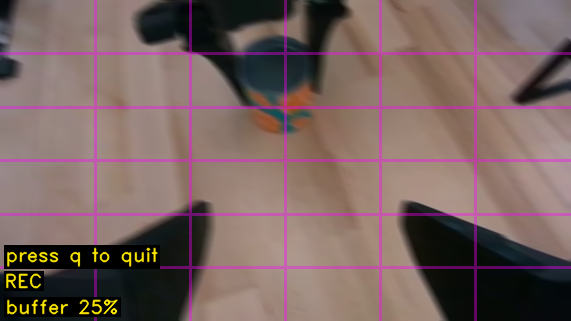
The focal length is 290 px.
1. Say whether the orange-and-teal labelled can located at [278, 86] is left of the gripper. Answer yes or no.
Yes.
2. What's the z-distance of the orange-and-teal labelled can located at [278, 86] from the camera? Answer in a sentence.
The distance between the lens and the orange-and-teal labelled can located at [278, 86] is 24 centimetres.
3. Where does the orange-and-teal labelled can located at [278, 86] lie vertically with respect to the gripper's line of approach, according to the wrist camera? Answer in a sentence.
In the eye-in-hand camera, the up/down gap between the gripper's aim and the orange-and-teal labelled can located at [278, 86] is 3 centimetres up.
